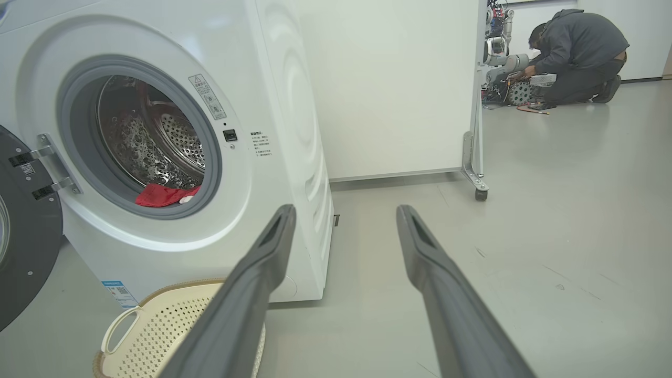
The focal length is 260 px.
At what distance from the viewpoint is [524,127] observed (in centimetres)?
174.2

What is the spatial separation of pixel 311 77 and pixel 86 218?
0.800 meters

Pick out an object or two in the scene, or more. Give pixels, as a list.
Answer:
- person [577, 46]

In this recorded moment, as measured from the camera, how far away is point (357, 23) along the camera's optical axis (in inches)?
34.07

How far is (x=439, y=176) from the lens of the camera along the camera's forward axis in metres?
1.249

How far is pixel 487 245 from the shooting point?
789 millimetres

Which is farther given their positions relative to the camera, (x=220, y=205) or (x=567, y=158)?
(x=567, y=158)

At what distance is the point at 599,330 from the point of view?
19.90 inches

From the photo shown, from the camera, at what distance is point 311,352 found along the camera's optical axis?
0.577 m

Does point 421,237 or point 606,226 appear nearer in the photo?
point 421,237

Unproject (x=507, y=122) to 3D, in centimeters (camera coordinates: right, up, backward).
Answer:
(129.4, 65.4, -189.7)

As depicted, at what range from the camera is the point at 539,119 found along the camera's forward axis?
1866mm

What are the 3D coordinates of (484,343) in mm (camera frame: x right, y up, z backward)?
(34, -31, -58)

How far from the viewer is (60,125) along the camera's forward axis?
1.568ft

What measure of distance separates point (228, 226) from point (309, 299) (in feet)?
0.910

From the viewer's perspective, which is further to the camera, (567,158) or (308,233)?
(567,158)

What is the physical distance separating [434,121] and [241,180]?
82.1 centimetres

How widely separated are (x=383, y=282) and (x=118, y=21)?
0.765m
